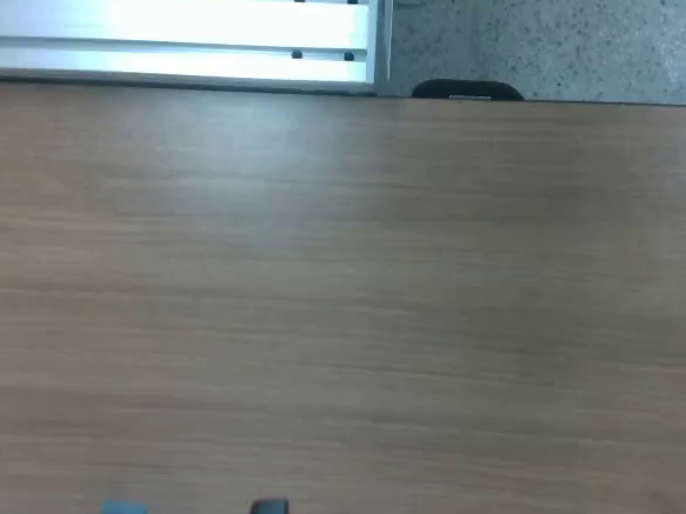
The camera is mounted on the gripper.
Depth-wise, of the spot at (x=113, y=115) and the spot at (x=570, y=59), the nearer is the spot at (x=113, y=115).
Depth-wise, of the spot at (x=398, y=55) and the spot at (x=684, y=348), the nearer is the spot at (x=684, y=348).
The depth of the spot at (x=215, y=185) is 48.0 cm.
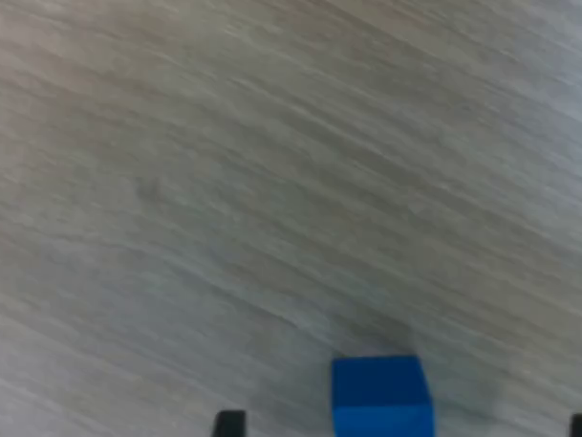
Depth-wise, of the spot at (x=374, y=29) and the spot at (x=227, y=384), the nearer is the spot at (x=374, y=29).
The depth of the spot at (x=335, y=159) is 15.6 cm.
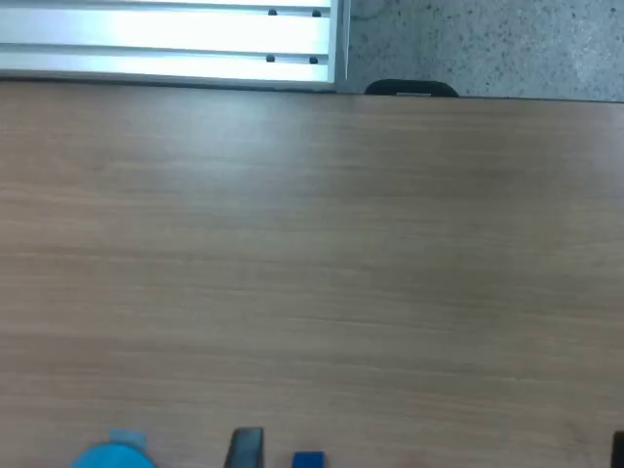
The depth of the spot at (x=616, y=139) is 45.5 cm.
